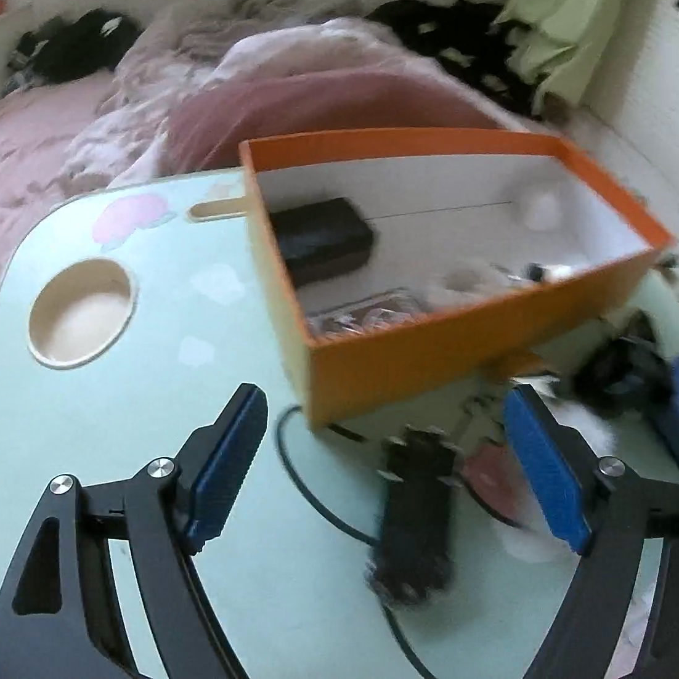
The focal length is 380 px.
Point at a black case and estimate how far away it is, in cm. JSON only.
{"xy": [320, 241], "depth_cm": 18.9}
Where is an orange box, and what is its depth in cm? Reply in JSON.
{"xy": [447, 352], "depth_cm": 15.0}
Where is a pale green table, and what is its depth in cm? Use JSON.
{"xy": [151, 407], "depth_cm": 14.4}
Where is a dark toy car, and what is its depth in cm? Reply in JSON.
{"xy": [416, 519], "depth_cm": 12.0}
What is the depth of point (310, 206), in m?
0.204
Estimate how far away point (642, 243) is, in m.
0.216
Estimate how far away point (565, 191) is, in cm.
25.7
